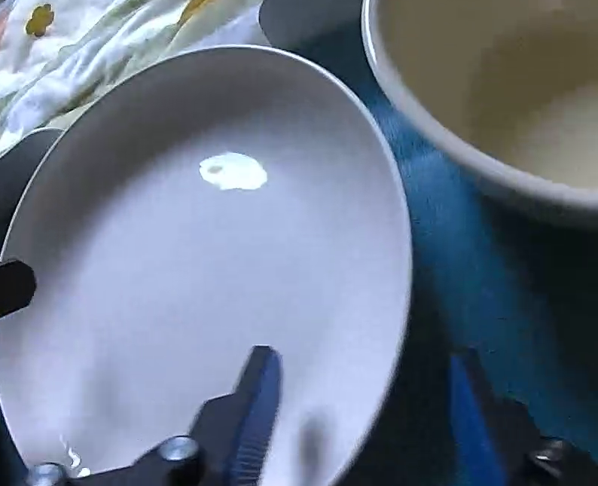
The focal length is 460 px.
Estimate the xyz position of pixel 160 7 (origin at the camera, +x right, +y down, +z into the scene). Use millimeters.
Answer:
(-203, -324, 566)

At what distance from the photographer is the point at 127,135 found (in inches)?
7.49

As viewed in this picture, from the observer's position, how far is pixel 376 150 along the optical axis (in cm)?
12.6

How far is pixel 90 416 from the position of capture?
16.0cm

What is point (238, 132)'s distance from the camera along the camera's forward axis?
17.2 centimetres

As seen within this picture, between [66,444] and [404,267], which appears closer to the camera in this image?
[404,267]

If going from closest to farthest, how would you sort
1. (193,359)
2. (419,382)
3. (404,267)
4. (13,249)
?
(404,267) < (419,382) < (193,359) < (13,249)

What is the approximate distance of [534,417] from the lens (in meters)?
0.116

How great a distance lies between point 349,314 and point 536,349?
0.189 feet

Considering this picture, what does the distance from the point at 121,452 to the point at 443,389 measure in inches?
4.57

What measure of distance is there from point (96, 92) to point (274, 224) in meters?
0.533

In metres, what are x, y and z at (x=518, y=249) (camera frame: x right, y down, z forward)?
(0.068, 0.002, 0.133)

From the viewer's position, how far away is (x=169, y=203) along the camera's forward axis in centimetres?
18.2

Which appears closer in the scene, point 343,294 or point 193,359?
point 343,294

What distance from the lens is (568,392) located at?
0.114 m

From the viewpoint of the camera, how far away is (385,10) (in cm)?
11.1

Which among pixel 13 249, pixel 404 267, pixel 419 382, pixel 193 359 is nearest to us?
pixel 404 267

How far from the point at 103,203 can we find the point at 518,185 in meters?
0.173

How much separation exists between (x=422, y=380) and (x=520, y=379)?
0.098 ft

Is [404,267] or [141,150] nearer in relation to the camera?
[404,267]

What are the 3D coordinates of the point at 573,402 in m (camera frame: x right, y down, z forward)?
(0.079, 0.048, 0.113)

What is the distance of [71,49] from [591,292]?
739 mm

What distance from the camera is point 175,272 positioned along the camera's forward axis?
0.171 m
